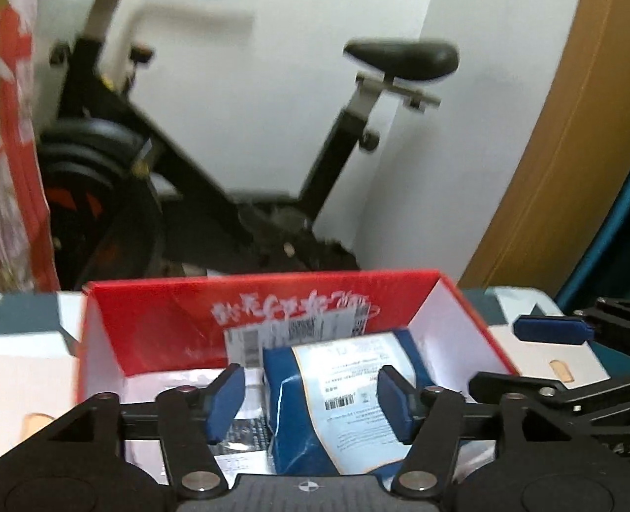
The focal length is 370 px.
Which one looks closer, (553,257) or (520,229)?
(520,229)

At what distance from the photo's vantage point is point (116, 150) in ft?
2.111

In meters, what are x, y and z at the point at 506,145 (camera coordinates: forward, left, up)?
(0.639, -0.380, 0.226)

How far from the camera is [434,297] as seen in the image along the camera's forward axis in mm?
336

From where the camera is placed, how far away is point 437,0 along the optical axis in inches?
31.97

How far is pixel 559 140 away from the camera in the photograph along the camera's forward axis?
1.669ft

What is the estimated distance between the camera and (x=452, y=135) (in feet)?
2.659

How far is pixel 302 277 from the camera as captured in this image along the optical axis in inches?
10.93

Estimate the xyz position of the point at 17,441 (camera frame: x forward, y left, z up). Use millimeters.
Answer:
(206, 256, -153)

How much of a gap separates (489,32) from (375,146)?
396mm

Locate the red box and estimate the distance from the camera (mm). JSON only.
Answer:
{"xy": [144, 332], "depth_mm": 252}

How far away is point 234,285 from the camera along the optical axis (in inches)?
10.15

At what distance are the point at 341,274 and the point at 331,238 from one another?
1.022 metres

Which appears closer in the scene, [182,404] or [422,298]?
[182,404]

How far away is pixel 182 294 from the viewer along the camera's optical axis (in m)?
0.246

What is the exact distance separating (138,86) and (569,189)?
3.400ft

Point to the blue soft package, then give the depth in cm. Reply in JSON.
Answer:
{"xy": [341, 411], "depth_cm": 26.1}

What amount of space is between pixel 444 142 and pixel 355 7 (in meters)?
0.448
